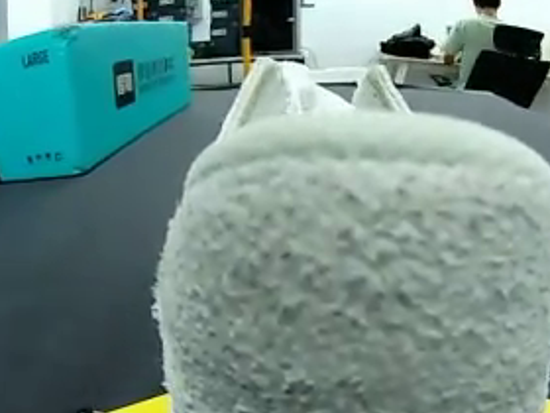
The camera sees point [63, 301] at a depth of 0.21 m.
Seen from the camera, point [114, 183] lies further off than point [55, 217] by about 0.06 m.
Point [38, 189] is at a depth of 0.39 m.
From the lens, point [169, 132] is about 0.56 m away.
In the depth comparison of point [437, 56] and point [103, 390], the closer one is point [103, 390].
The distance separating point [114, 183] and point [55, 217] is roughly 0.08 m.
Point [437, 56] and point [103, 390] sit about 2.76 m from each other.
